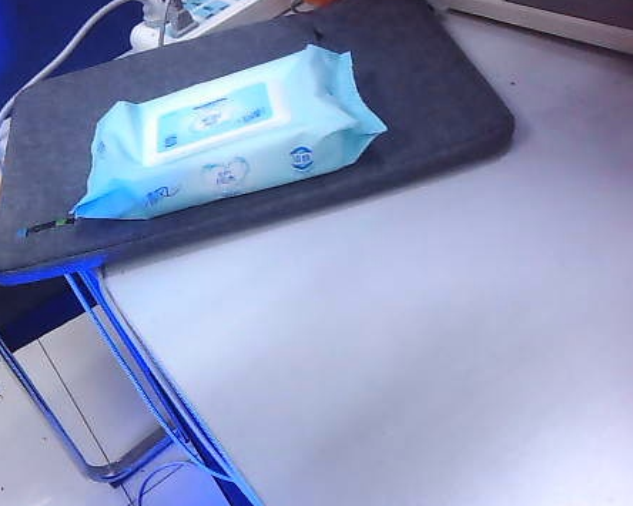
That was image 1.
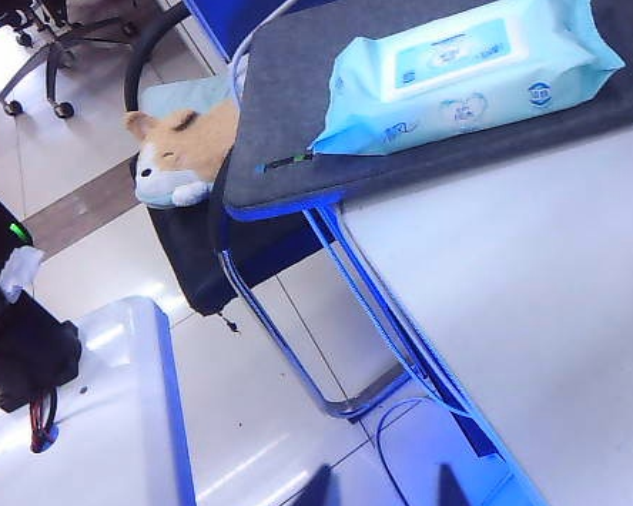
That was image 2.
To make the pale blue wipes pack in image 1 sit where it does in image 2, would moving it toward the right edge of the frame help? yes
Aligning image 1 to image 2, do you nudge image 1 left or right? right
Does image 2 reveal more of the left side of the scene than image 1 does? yes
